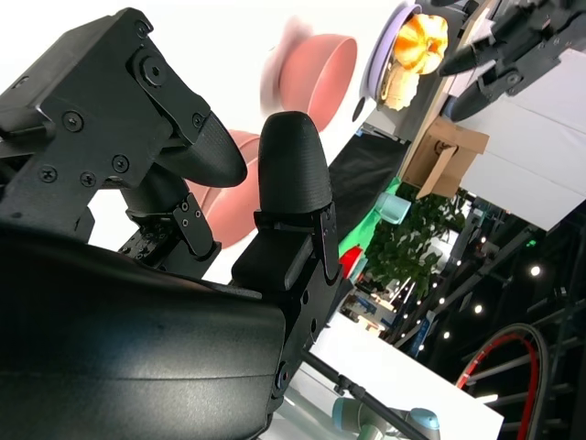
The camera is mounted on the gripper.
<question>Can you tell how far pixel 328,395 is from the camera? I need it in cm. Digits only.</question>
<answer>188</answer>
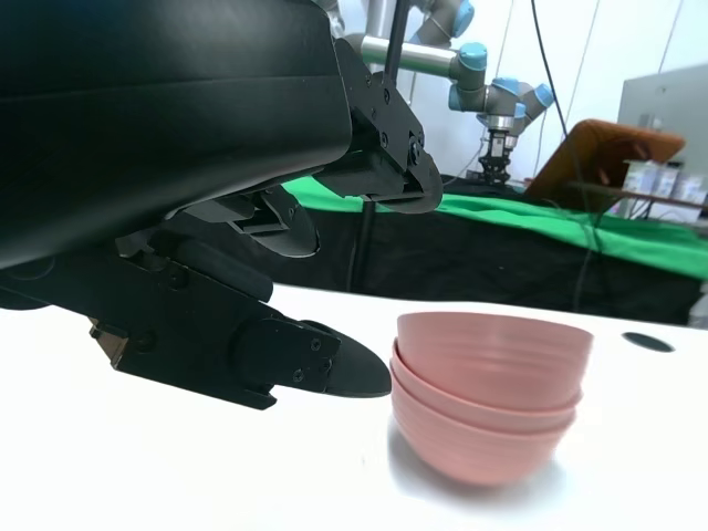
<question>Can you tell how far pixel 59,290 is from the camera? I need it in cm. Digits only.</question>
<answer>7</answer>
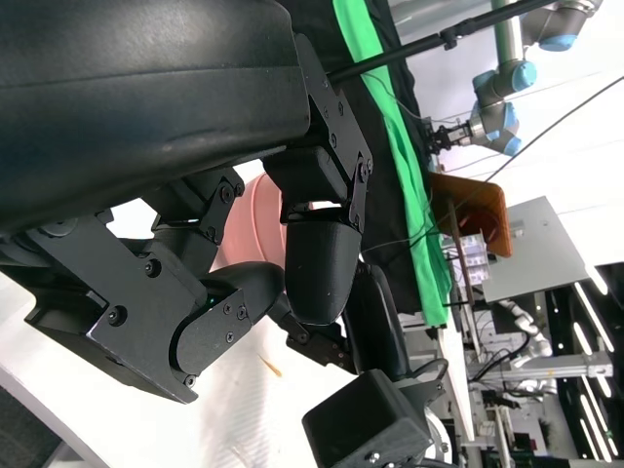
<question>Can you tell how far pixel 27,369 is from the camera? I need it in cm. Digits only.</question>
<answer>18</answer>
